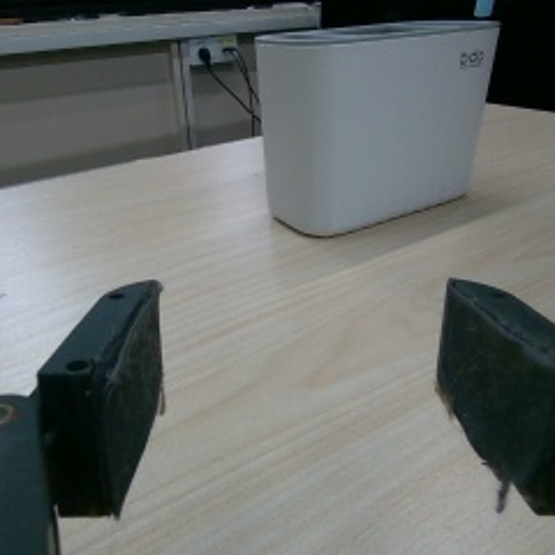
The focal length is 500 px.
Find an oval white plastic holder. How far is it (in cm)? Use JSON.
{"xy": [375, 86], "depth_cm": 27.0}
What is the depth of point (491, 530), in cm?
13.9
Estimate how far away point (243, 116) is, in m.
1.711
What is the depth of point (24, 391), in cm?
19.5
